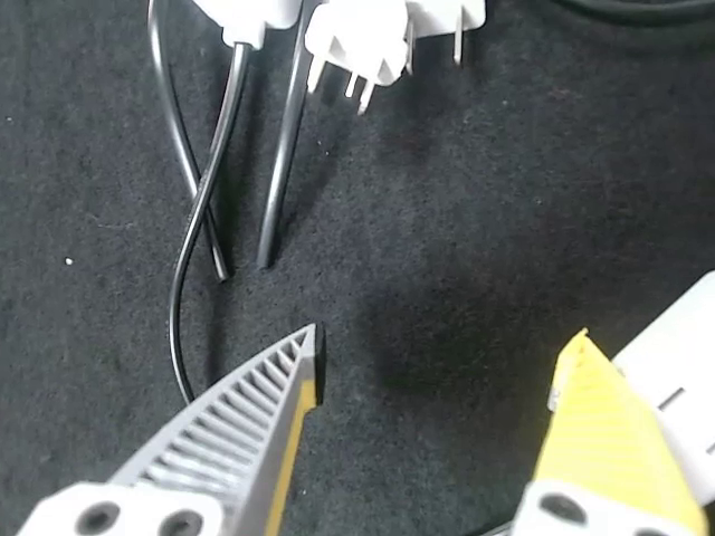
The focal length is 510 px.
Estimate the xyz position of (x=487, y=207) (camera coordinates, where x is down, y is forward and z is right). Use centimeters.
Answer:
(-1.5, 13.6, 3.8)

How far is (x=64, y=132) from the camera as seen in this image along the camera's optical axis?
0.175m

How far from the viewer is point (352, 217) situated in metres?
0.146

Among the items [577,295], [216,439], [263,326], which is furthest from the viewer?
[263,326]

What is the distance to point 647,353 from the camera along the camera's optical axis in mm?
108

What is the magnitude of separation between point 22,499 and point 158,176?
4.70 inches

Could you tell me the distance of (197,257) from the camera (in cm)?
15.9

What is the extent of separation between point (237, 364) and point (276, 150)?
0.065 metres

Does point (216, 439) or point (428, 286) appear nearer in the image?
point (216, 439)

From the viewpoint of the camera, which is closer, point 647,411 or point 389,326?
point 647,411

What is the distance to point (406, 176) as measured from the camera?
143 mm

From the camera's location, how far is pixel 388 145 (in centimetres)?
14.4

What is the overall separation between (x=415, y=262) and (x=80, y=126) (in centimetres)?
12.3

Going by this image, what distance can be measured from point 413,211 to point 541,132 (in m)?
0.039

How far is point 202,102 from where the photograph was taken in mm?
161

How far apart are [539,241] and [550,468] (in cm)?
6.3

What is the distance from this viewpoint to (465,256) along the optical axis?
5.40 inches

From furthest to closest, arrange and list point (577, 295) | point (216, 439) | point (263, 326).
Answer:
1. point (263, 326)
2. point (577, 295)
3. point (216, 439)

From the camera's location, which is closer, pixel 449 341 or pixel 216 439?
pixel 216 439

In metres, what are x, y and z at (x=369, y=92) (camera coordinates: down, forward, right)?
(-0.046, 0.138, 0.006)

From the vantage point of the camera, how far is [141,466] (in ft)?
0.274

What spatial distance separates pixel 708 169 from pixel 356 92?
92 millimetres

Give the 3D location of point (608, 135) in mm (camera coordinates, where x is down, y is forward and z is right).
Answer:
(-32, 130, 67)
